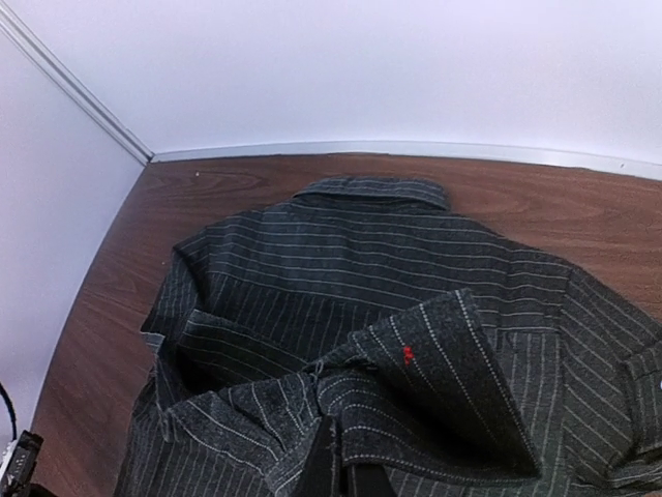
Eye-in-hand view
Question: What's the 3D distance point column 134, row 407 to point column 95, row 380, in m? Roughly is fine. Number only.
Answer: 0.12

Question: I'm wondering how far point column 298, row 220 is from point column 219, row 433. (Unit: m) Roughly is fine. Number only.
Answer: 0.23

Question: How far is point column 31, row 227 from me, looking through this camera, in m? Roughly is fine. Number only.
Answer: 0.47

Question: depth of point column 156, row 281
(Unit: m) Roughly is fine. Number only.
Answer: 0.44

